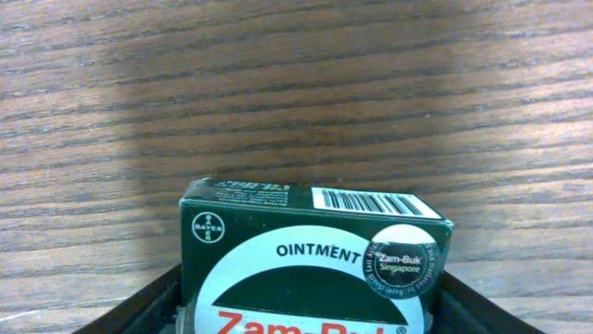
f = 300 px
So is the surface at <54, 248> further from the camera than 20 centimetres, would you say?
Nope.
